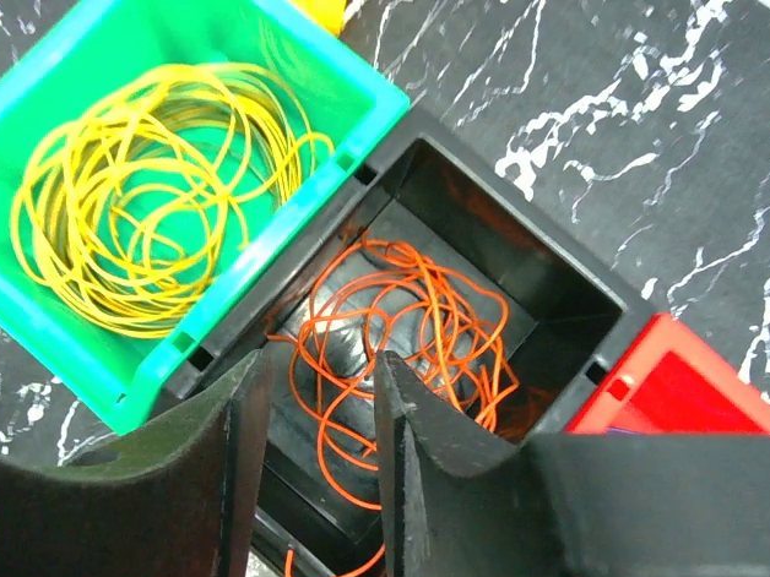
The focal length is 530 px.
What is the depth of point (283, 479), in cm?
25.7
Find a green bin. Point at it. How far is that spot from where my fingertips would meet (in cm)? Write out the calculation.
Where the fingertips would meet: at (319, 362), depth ≈ 14.9 cm
Green bin: at (118, 37), depth ≈ 21.4 cm
Forward = object depth - fingertip depth = 21.4 - 14.9 = 6.5 cm
Right of the fingertips ≈ -8.5 cm
Down from the fingertips ≈ -12.4 cm
Total distance = sqrt(forward^2 + right^2 + down^2) = sqrt(6.5^2 + (-8.5)^2 + (-12.4)^2) = 16.4 cm
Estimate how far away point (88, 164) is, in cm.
22.7
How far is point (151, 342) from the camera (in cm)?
26.3
